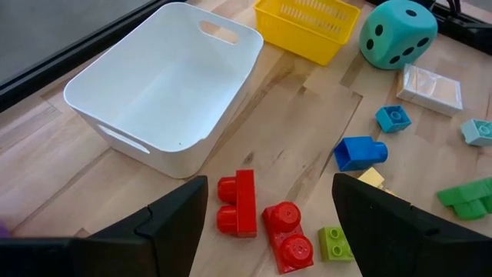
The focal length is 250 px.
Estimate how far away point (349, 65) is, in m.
0.422
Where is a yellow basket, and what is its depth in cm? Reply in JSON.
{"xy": [296, 29], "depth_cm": 37.4}
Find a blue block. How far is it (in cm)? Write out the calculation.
Location: (359, 152)
Edges: (335, 155), (387, 150)
Apparent size = sqrt((387 - 335)^2 + (155 - 150)^2) = 52 px
Physical size: about 6.1 cm
Depth = focal length * physical size / apparent size = 250 * 6.1 / 52 = 29.3 cm
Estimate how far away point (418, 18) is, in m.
0.371
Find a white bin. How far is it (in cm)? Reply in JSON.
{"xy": [156, 95], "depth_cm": 33.6}
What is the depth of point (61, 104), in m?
0.317
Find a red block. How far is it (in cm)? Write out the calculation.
Location: (236, 215)
Edges: (236, 171), (236, 235)
Apparent size = 235 - 171 = 64 px
Physical size: about 6.3 cm
Depth = focal length * physical size / apparent size = 250 * 6.3 / 64 = 24.6 cm
